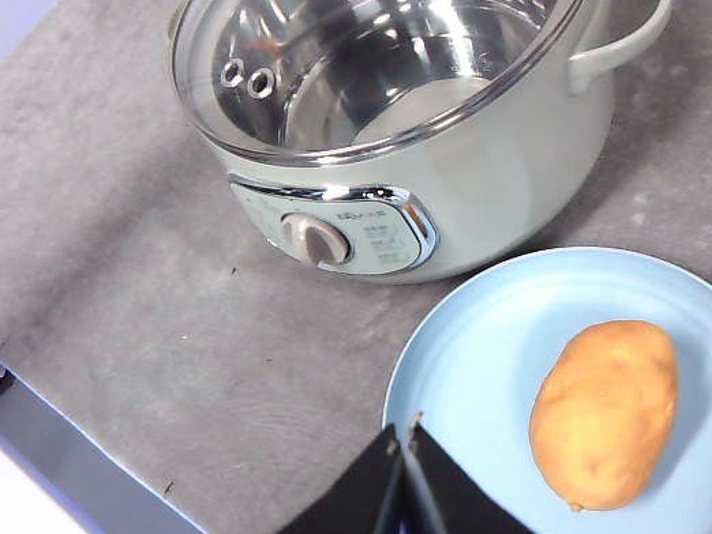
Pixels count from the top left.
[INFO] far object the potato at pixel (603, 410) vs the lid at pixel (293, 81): lid
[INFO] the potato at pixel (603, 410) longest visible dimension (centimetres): 9.1
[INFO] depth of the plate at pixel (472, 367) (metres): 0.359
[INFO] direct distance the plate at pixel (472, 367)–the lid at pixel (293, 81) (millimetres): 225
